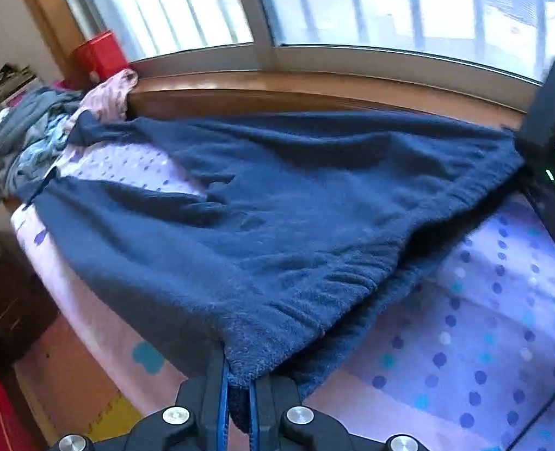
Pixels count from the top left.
How far back from the spot at pixel 263,445 is the spot at pixel 333,42 along the optical axis? Answer: about 44.4 centimetres
Find the depth of the spot at pixel 63,416. Answer: about 97.5 centimetres
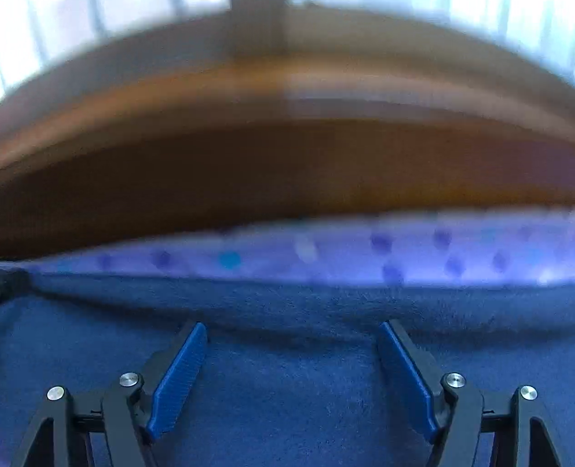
How far back from the spot at pixel 226,374 is the spot at pixel 138,302 along the optical axis? Answer: about 2.3 centimetres
Find the depth of the spot at pixel 125,302. Answer: about 13.1 centimetres
